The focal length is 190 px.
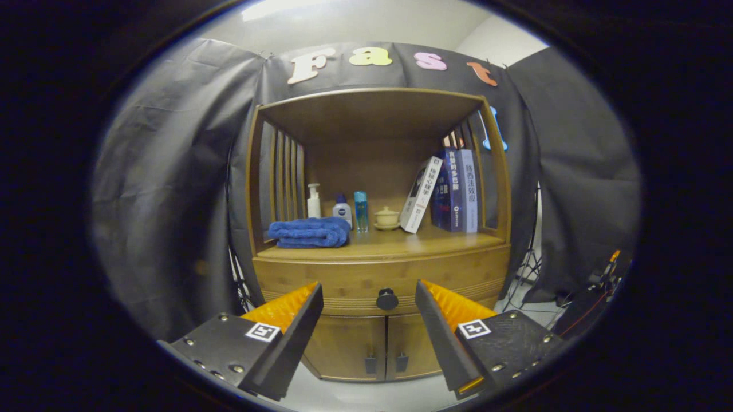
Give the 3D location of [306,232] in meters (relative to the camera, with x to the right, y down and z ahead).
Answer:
(-0.134, 0.046, 0.381)

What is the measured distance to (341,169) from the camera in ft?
2.20

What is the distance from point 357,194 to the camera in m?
0.58

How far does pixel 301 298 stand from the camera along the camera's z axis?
4.40 inches

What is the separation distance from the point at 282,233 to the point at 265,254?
6.7 cm

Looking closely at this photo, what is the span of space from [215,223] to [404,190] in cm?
78.6

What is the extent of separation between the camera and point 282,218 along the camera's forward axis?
0.47 meters

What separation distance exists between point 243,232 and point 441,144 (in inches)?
35.58

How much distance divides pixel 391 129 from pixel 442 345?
2.083ft

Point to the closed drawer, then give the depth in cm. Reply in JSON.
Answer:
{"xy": [343, 277], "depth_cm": 32.4}

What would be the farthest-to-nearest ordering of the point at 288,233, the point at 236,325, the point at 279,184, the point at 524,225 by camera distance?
the point at 524,225
the point at 279,184
the point at 288,233
the point at 236,325

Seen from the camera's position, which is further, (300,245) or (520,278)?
(520,278)

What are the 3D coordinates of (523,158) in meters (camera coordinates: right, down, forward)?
(0.828, -0.345, 0.717)

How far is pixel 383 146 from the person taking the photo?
2.187 ft

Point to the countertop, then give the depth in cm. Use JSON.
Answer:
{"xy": [401, 240], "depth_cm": 43.9}

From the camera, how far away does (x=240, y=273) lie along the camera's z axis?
0.69 metres

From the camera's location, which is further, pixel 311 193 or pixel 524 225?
pixel 524 225

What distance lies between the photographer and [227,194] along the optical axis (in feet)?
2.06

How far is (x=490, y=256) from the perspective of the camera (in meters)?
0.32
